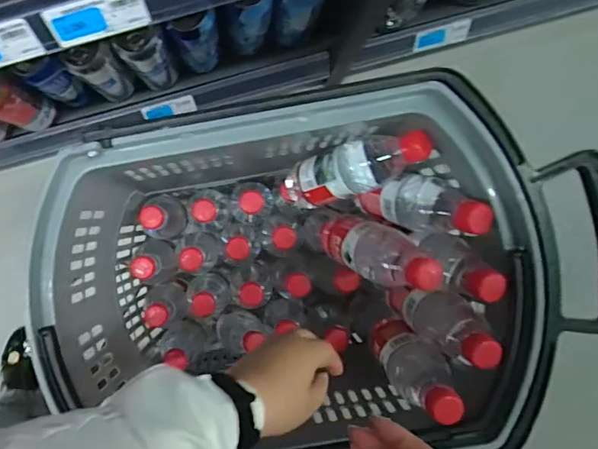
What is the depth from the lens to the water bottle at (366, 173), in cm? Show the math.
Edges: (280, 190), (433, 144)
True size parallel to the image plane ≈ 18.9 cm
Size in pixels = √((433 − 280)² + (190 − 144)²) = 160 px
Focal length ≈ 490 px
Depth = focal length × true size ÷ size in pixels = 490 × 18.9 ÷ 160 = 57.9 cm
